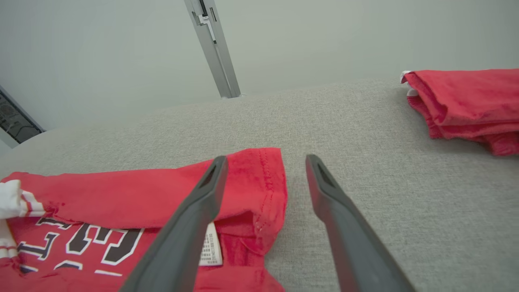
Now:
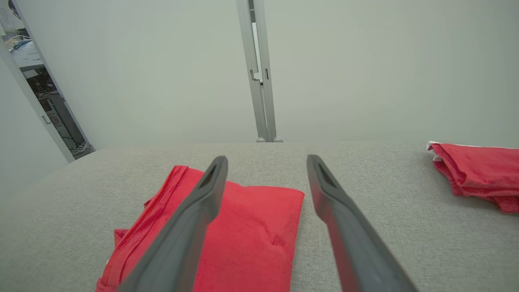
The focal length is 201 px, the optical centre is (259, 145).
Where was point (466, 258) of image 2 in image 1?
[444, 230]
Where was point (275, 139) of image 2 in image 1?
[239, 96]
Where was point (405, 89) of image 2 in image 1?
[381, 16]
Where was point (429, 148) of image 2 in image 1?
[403, 80]
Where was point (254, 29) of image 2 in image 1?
out of view
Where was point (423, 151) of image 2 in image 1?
[397, 86]
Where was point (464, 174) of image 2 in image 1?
[445, 108]
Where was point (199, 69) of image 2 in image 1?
[132, 21]
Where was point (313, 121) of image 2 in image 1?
[279, 69]
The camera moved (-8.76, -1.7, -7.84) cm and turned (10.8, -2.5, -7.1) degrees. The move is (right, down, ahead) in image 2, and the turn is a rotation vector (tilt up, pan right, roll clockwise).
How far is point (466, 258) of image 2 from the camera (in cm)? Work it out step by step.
Same point in image 1: (444, 230)
Lens distortion: too large to triangulate
Estimated depth ≈ 19.5 cm
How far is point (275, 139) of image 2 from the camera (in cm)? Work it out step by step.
Same point in image 1: (239, 96)
Lens distortion: small
Corrected for the turn = (239, 96) rotated by (-10.8, 2.5, 7.1) degrees = (252, 133)
Disparity in x = 252 − 275 = -23 px
Pixels from centre = 252 − 259 = -7 px
Depth = (focal length × move right − pixels from centre × move ahead) ÷ disparity = (201 × (-8.76) − (-7) × (-7.84)) ÷ (-23) = (-1760.76 − 54.88) ÷ (-23) = -1815.64 ÷ (-23) = 78.9 cm
